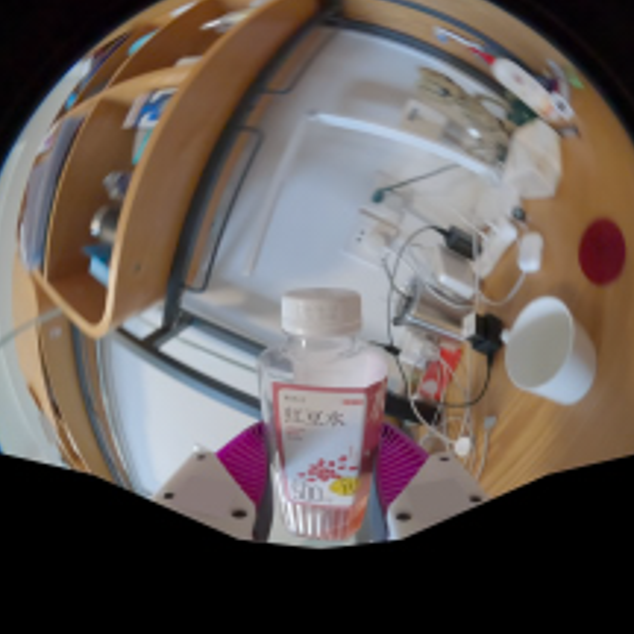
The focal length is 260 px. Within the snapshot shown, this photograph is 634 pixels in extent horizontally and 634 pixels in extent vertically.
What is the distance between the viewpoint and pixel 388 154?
43.9 cm

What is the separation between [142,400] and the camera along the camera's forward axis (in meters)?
0.726

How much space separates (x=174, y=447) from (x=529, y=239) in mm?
1182

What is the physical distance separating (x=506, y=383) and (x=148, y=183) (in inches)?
21.44

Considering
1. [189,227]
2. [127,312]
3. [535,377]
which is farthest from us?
[189,227]

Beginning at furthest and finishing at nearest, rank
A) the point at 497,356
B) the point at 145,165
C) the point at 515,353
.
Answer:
the point at 497,356 > the point at 145,165 > the point at 515,353

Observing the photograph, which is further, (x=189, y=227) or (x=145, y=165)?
(x=189, y=227)

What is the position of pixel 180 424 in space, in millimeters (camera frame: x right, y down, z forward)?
(-464, 363, 727)

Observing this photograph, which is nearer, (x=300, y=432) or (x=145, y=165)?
(x=300, y=432)

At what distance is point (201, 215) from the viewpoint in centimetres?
38.4

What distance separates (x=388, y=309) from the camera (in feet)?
1.720

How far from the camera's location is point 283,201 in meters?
0.492

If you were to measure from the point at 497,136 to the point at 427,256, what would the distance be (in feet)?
1.026

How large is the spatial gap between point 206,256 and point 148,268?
0.207 m

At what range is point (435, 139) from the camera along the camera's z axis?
0.374 meters

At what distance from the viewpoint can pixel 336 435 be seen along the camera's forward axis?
0.100 metres

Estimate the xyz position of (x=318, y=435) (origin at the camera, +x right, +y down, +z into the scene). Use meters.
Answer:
(0.000, 0.050, 0.101)

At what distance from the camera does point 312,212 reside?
1.619ft

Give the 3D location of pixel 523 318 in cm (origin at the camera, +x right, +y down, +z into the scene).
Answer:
(19.3, 0.2, 18.1)

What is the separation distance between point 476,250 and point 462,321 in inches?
5.17

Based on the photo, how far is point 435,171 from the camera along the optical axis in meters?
0.436

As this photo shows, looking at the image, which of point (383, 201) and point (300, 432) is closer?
point (300, 432)

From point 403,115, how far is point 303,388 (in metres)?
0.536
